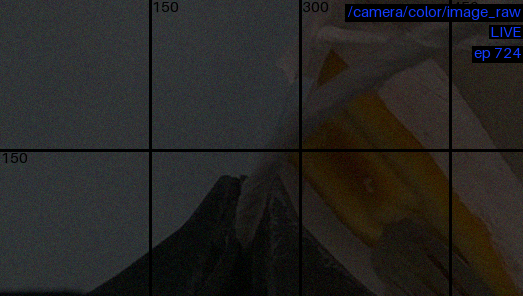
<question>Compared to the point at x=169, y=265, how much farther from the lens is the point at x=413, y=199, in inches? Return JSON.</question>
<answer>{"answer_in": 4.7}</answer>
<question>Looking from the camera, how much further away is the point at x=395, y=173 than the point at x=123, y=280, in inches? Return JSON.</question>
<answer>{"answer_in": 4.9}</answer>
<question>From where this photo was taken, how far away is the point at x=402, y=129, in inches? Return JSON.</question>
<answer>{"answer_in": 8.0}</answer>
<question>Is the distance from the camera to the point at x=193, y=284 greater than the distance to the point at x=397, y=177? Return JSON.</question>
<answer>{"answer": false}</answer>
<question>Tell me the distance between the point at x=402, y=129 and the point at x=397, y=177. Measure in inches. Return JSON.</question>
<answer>{"answer_in": 0.7}</answer>
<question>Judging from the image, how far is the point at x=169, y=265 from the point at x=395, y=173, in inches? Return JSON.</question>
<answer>{"answer_in": 5.3}</answer>
